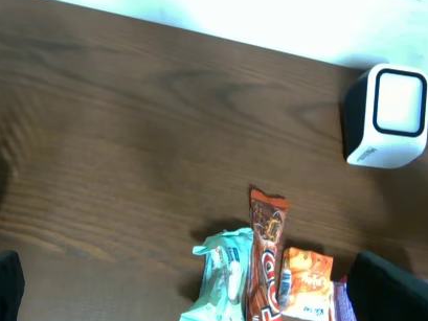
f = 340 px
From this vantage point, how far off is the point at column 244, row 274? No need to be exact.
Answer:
0.38 m
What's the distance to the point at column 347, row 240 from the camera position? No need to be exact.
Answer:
0.46 m
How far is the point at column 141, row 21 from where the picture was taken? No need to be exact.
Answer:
0.51 m
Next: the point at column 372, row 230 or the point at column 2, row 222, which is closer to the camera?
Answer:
The point at column 2, row 222
